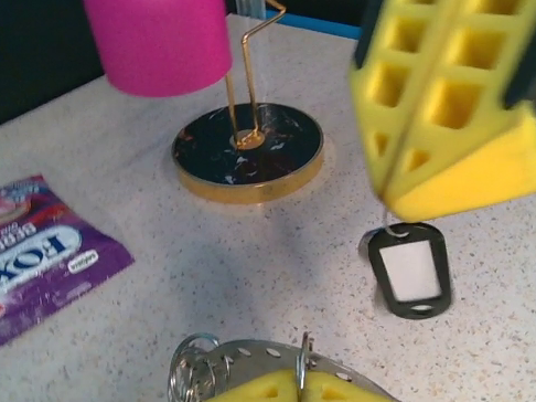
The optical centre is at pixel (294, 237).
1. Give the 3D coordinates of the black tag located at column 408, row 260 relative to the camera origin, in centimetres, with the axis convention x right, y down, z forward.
(3.1, 0.6, 11.7)
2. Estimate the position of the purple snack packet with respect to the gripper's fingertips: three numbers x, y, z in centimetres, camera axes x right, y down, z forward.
(-21.0, -2.1, 23.3)
